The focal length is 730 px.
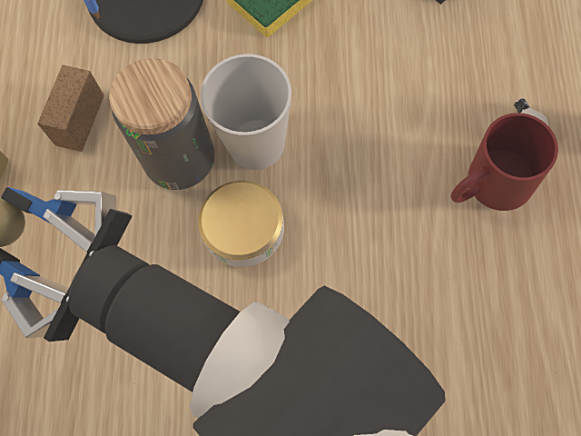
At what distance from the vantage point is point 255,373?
0.437m

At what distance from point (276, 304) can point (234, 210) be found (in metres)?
0.104

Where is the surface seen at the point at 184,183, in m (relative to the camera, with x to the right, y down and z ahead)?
(-0.110, -0.036, 0.765)

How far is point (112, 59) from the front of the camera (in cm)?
84.3

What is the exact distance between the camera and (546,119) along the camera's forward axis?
770mm

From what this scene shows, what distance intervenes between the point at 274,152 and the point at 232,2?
20.6 centimetres

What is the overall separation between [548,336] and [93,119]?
1.745ft

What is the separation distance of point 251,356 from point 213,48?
49.2 centimetres

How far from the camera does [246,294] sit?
0.743 meters

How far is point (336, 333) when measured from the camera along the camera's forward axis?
431 mm

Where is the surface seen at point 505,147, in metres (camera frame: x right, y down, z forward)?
(0.229, -0.075, 0.773)

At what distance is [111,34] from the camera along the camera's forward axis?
84.3 centimetres

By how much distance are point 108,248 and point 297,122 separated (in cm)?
35.4

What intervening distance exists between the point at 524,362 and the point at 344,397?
1.164 feet

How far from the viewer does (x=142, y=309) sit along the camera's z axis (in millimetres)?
471

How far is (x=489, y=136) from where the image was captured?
28.81 inches

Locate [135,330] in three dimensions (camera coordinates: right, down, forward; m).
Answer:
(-0.099, 0.071, 0.471)

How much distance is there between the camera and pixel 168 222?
0.773 metres
